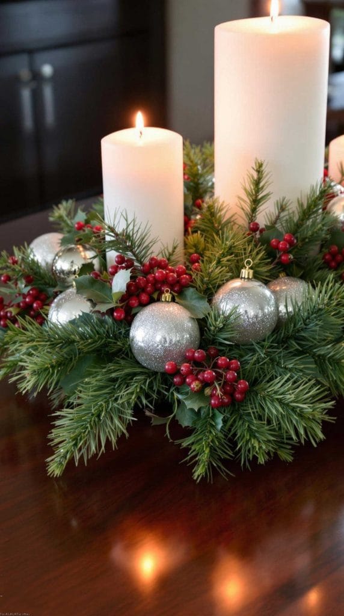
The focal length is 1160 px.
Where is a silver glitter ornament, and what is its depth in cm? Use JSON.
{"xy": [248, 306], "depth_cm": 102.7}
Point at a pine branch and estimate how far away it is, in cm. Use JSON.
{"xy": [255, 190], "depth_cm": 114.2}
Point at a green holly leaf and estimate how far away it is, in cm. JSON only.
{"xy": [94, 290], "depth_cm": 106.8}
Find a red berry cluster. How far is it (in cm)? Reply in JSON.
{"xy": [210, 376], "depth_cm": 98.1}
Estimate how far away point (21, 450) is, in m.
1.025
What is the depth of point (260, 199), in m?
1.149
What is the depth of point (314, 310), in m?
1.038
